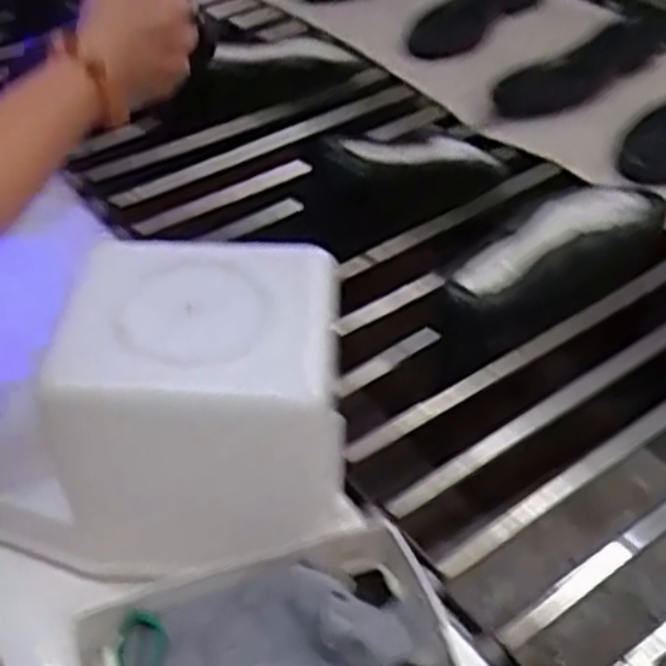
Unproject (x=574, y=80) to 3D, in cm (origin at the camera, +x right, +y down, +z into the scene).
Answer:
(29.9, -31.4, 111.3)

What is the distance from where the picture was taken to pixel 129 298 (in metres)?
0.480

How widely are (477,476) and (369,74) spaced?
658 millimetres

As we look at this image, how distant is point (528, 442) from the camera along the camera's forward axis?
669mm

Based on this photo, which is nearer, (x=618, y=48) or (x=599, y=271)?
(x=599, y=271)

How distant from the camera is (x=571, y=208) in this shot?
0.773 m

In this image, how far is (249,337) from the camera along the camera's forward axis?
456mm

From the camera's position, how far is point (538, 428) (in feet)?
2.235

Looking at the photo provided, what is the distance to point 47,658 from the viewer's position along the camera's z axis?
499 millimetres

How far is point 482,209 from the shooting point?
35.50 inches

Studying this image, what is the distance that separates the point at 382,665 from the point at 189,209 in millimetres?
597

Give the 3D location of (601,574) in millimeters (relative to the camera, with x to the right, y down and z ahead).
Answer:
(177, 160, 582)

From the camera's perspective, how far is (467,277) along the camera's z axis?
70.3cm

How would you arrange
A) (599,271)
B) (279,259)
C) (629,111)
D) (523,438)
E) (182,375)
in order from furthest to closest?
(629,111), (599,271), (523,438), (279,259), (182,375)

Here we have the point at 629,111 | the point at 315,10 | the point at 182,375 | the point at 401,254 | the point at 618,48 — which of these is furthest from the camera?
the point at 315,10

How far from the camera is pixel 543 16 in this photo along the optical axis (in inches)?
49.04

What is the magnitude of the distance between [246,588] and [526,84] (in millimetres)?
825

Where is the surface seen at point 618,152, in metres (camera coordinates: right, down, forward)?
(0.308, -0.195, 0.969)

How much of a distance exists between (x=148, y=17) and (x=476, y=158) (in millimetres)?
371

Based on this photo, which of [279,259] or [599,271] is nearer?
[279,259]

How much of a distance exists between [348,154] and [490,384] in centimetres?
24.7

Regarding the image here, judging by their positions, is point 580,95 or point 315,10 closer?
point 580,95

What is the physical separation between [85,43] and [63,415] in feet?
0.899
